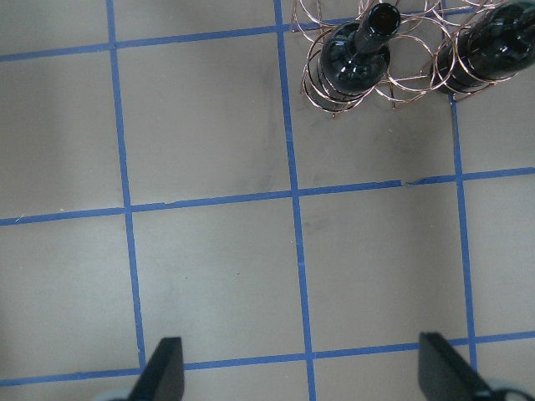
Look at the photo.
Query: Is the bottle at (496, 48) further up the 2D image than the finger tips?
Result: Yes.
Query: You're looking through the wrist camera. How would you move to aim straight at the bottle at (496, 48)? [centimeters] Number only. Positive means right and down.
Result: 22.1, -19.3
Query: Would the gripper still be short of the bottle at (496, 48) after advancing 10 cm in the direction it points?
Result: Yes.
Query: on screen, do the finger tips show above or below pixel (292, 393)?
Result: Above.
